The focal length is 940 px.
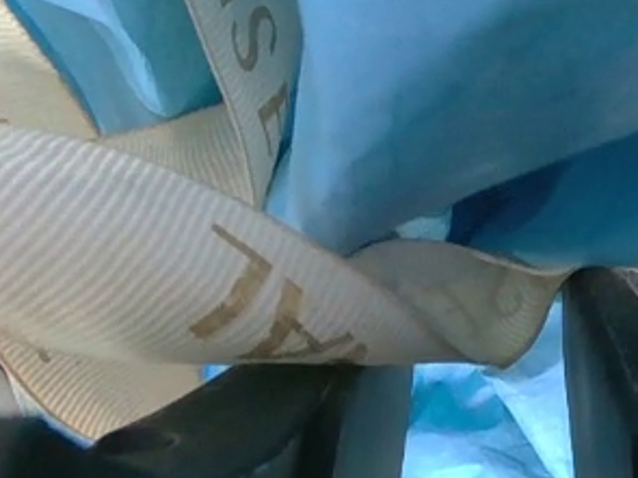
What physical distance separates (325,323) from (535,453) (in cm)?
10.1

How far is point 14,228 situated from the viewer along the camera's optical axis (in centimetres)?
9.1

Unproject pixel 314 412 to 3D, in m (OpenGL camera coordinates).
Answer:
(0.000, -0.015, -0.085)

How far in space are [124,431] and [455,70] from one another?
4.7cm

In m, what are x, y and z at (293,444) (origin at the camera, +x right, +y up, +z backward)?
(-0.002, -0.016, -0.076)

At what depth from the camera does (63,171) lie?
0.294 feet

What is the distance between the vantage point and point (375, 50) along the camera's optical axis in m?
0.096

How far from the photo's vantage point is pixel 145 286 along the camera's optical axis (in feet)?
0.311

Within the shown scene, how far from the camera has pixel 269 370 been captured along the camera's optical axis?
9.7 centimetres

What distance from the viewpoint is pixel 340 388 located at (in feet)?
0.303

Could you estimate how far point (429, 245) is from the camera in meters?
0.114

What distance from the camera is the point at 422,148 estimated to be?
0.343 feet

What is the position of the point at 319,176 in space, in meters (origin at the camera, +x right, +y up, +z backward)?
(0.000, 0.007, -0.107)

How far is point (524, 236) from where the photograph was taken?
119mm
